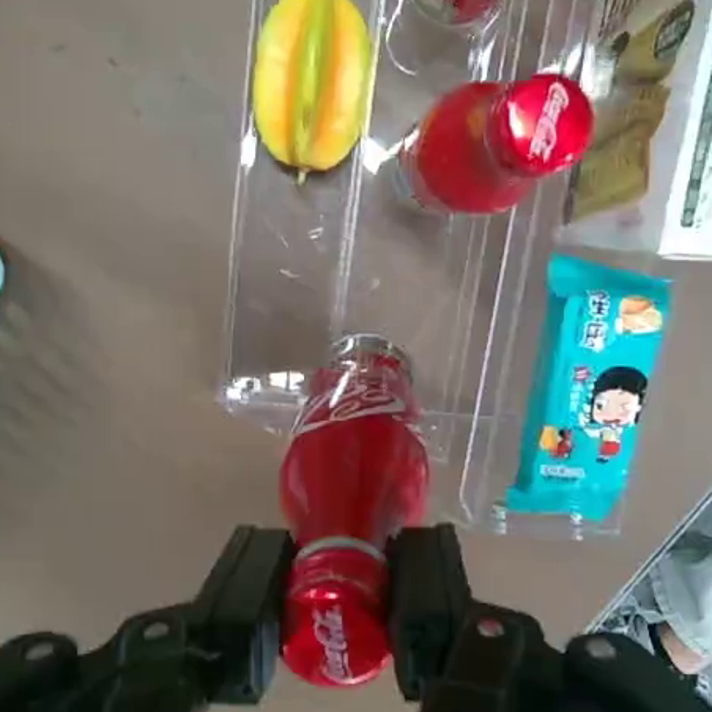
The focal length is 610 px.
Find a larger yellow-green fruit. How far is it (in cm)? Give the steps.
Position in the image: (309, 74)
Endpoints: (251, 78), (370, 83)
Apparent span = sqrt((370 - 251)^2 + (83 - 78)^2) = 119 px
Actual span ≈ 7.1 cm
Depth = focal length * actual span / apparent span = 610 * 7.1 / 119 = 36.4 cm
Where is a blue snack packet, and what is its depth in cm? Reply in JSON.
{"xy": [593, 380], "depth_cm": 27.0}
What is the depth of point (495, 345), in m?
0.46
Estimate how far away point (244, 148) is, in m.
0.41
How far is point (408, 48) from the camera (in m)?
0.40
